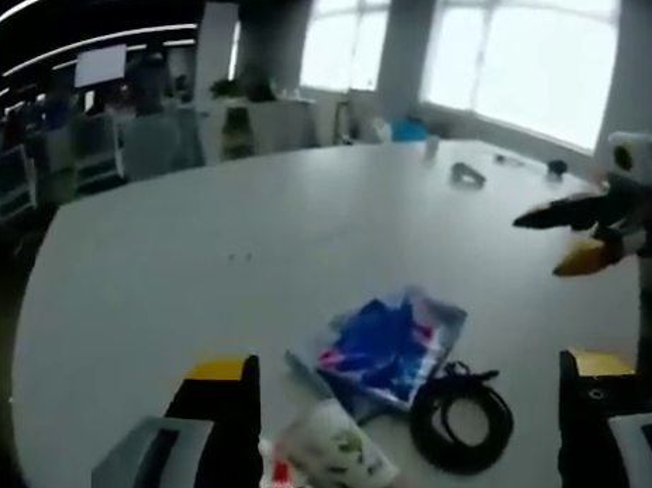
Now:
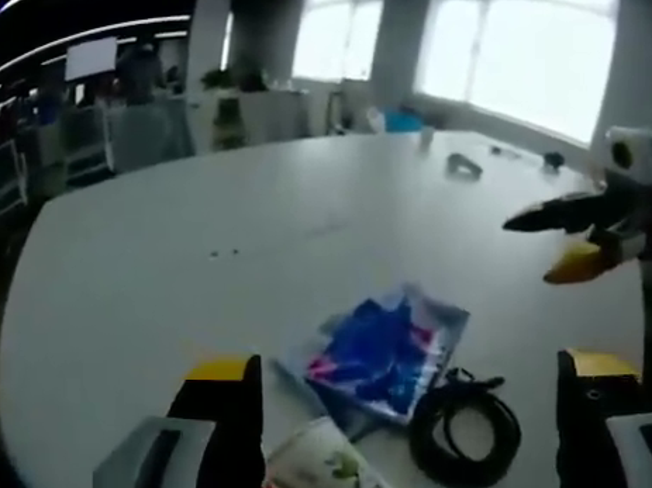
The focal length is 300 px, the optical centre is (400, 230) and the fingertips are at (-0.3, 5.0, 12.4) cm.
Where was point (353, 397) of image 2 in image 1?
[359, 384]
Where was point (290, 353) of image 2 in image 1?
[304, 345]
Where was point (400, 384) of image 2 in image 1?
[402, 375]
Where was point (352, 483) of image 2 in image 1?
[356, 457]
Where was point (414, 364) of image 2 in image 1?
[415, 357]
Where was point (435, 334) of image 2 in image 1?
[435, 331]
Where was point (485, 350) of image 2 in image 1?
[485, 349]
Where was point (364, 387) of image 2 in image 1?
[369, 376]
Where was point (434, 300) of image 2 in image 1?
[435, 300]
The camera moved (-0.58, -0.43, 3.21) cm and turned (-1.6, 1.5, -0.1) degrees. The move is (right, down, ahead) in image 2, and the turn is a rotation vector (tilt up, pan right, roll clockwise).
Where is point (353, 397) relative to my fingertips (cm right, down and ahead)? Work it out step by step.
Same point in image 1: (359, 384)
Lens distortion: too large to triangulate
Estimated depth ≈ 22.3 cm
Right of the camera ≈ -4.0 cm
Down from the camera ≈ 14.1 cm
From the fingertips = (right, down, depth) - fingertips = (-4.0, 14.1, 22.3) - (-0.3, 5.0, 12.4) = (-3.7, 9.1, 9.9) cm
Between the fingers? no
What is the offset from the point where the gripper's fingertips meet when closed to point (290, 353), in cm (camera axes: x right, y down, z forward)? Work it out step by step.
Same point in image 1: (304, 345)
Lens distortion: too large to triangulate
Estimated depth ≈ 26.5 cm
Right of the camera ≈ -10.9 cm
Down from the camera ≈ 12.2 cm
From the fingertips = (right, down, depth) - fingertips = (-10.9, 12.2, 26.5) - (-0.3, 5.0, 12.4) = (-10.6, 7.2, 14.1) cm
Between the fingers? no
